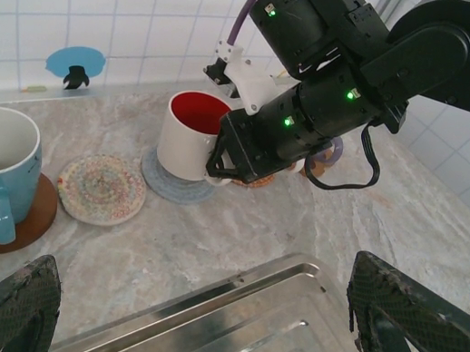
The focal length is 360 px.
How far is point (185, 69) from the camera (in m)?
0.67
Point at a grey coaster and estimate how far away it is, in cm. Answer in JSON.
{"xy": [167, 189], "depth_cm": 45.8}
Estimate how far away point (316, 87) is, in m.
0.27
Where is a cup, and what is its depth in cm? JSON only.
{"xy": [187, 135], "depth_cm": 38.7}
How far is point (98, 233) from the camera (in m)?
0.39
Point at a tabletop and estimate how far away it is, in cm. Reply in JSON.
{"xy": [182, 244], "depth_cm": 41.4}
